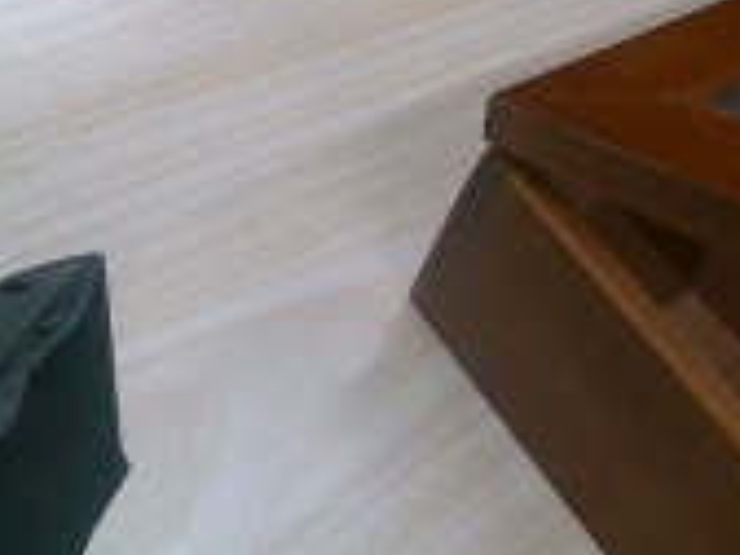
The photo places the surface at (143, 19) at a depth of 23.8 cm.
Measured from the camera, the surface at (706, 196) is 14.3 cm away.
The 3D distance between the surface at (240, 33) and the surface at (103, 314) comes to 16.3 cm.
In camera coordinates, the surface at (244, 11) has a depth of 24.8 cm.
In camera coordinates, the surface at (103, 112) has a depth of 21.9 cm.
